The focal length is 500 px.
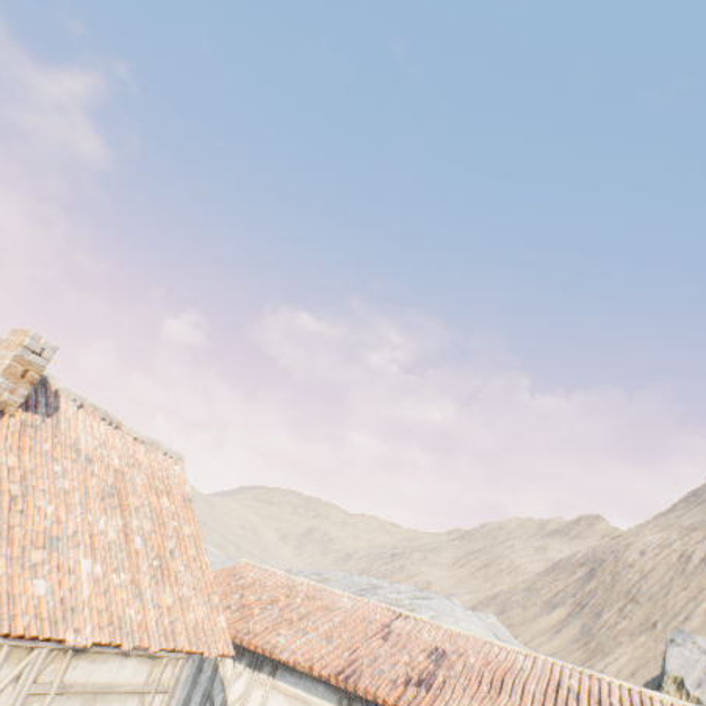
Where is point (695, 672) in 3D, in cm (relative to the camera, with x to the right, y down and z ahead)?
(1141, 1056, 1752)

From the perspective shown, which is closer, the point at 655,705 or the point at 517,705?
the point at 517,705

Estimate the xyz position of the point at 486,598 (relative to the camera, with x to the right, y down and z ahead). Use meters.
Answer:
(17.89, 32.85, 70.05)

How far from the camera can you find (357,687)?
9398 mm

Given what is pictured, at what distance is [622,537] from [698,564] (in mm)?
20626

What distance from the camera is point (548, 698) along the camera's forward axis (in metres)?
10.1

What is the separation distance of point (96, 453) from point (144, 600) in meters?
2.55

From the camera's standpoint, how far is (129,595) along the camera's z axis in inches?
294

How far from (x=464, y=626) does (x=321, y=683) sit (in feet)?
51.7

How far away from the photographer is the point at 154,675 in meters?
7.58

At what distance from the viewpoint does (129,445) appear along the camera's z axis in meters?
9.95

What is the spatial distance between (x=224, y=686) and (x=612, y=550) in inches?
2485

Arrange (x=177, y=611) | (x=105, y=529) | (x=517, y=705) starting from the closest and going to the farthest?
(x=105, y=529) < (x=177, y=611) < (x=517, y=705)

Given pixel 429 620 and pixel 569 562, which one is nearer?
pixel 429 620

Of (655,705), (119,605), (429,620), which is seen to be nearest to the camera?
(119,605)

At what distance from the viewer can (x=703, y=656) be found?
718 inches

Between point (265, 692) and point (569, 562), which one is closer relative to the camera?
point (265, 692)

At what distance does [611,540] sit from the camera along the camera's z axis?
70144 millimetres

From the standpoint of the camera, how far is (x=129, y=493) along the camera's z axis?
29.4ft

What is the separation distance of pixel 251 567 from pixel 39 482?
9.36 meters

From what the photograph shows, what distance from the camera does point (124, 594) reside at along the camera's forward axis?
7.45 m

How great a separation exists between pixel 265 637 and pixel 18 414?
6.79 m

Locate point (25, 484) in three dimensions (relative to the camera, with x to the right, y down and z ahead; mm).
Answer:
(-4451, 1758, 6894)
